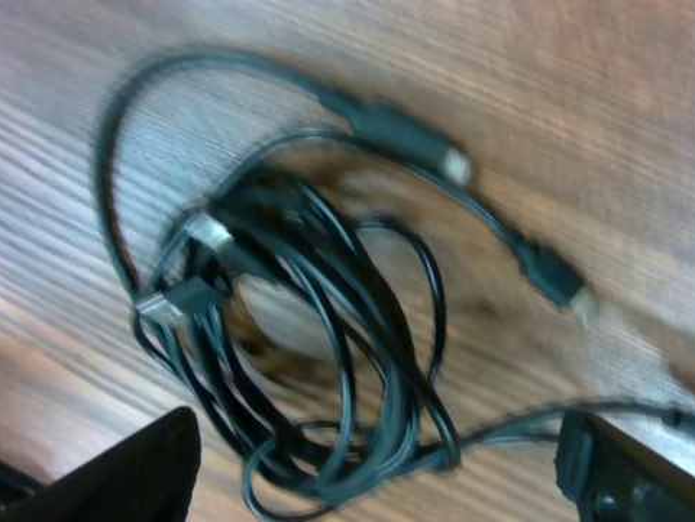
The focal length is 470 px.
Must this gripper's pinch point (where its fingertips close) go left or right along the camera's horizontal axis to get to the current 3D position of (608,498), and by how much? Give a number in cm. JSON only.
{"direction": "right", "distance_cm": 3.6}

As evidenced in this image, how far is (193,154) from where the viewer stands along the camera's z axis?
0.487ft

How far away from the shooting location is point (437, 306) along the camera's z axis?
13.9 cm

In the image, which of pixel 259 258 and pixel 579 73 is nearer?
pixel 579 73

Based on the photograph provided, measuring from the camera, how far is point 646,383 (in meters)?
0.127

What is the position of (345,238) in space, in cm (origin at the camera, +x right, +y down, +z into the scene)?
(0.0, -0.6, 12.7)

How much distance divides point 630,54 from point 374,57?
5.8 centimetres

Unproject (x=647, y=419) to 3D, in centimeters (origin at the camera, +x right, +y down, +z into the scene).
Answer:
(9.0, 4.7, 13.2)

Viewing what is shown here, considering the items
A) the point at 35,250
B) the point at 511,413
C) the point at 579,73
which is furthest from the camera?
the point at 35,250

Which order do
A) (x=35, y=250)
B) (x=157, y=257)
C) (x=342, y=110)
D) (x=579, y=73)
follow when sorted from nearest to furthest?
(x=579, y=73) < (x=342, y=110) < (x=157, y=257) < (x=35, y=250)

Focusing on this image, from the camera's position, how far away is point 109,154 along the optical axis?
0.160m

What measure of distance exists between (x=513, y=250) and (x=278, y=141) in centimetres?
7.2

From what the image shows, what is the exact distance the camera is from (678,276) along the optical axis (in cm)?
11.2

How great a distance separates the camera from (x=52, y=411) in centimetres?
24.8

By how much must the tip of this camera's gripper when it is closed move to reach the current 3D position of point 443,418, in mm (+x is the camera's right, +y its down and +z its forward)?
(19, 9, 34)

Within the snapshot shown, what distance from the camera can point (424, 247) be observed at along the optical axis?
5.19 inches

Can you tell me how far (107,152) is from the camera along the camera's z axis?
16.0cm

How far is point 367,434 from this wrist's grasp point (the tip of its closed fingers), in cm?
8.5

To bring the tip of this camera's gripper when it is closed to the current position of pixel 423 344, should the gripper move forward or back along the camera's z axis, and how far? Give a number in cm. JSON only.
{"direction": "forward", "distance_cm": 5.4}

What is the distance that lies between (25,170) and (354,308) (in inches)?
5.41

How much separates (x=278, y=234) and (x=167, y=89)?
0.058 m

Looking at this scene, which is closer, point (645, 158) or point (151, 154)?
point (645, 158)

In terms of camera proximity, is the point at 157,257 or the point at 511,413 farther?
the point at 157,257

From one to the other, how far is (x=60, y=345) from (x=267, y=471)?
0.117 metres

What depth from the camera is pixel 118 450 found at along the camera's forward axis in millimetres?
75

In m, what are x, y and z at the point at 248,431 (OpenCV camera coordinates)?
(-0.034, 0.060, 0.168)

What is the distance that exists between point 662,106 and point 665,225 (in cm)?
2.9
